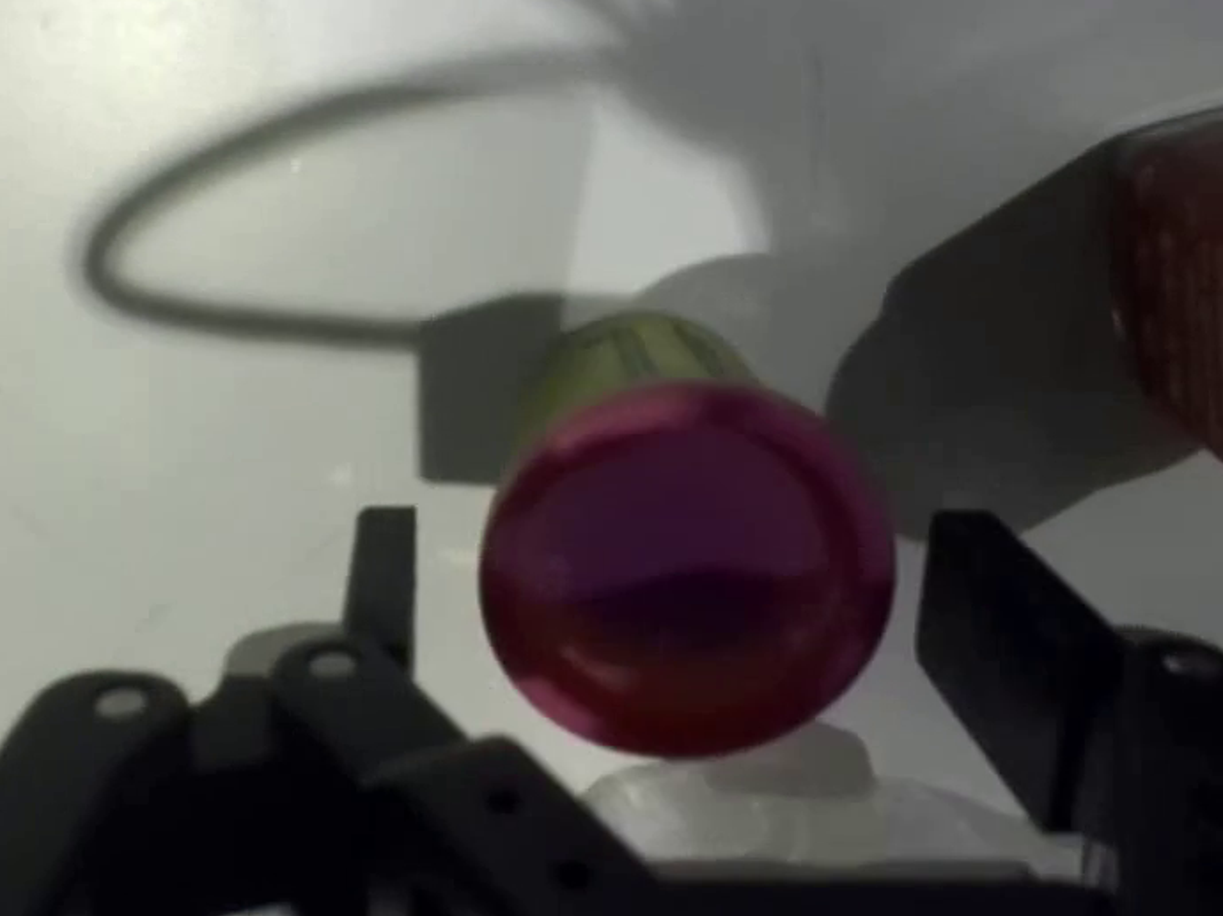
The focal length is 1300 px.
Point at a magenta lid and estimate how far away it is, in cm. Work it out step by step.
Position in the image: (688, 553)
Endpoints: (481, 569), (894, 569)
Size in the image = 894 − 481 = 413 px
Real size ≈ 5.1 cm
Distance = focal length × real size ÷ size in the image = 1300 × 5.1 ÷ 413 = 16.1 cm
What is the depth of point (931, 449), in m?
0.209
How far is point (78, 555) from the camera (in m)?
0.224
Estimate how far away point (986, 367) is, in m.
0.203
